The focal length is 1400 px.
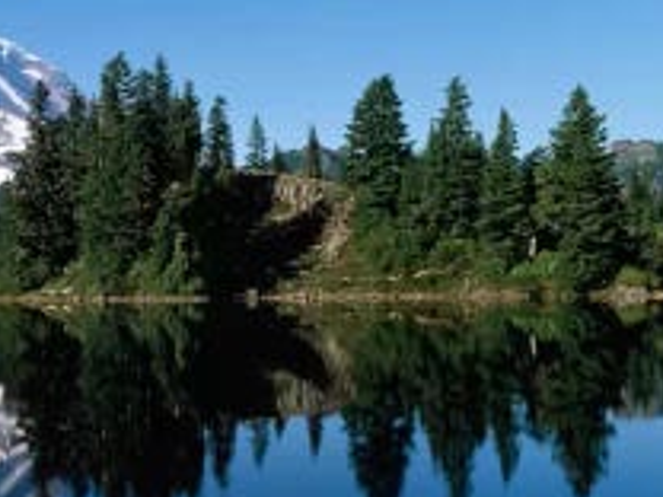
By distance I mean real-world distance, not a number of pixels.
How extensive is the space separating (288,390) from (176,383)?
3.83m

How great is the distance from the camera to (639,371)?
161ft

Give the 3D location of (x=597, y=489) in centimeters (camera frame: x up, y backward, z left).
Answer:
(-423, -2536, -458)

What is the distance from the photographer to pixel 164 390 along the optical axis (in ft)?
136

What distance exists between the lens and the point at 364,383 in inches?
1727

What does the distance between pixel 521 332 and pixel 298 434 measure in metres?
40.2

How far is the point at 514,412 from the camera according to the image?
3530 cm

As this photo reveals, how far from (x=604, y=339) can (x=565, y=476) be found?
41.3 metres

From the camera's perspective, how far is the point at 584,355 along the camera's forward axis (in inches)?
2191

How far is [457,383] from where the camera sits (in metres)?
42.6

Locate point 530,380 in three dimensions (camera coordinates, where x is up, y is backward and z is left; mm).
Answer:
(-4089, -44285, -5997)

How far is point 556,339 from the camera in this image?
66.2 metres

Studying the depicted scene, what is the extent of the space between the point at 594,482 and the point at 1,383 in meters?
25.4

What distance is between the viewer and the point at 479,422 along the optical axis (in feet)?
109

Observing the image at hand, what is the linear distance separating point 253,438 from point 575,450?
687 centimetres

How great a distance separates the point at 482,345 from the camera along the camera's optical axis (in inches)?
2393

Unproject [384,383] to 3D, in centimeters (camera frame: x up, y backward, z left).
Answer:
(-418, -4359, -155)
